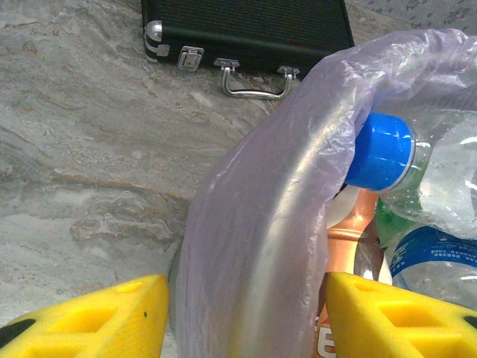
lateral offset of the blue cap from the gripper fingers? 49 mm right.
lateral offset of the orange-brown coffee bottle at (356,253) from the gripper fingers? 44 mm right.
lateral offset of the blue-labelled bottle at (421,168) from the gripper fingers? 68 mm right.
To point the jaws dead-on at the bag at (252,265), how much should they move horizontally and vertically in the end effector's frame? 2 mm right, then 11 mm up.
What is the remaining forward travel for the fingers to reach the blue cap? About 30 mm.
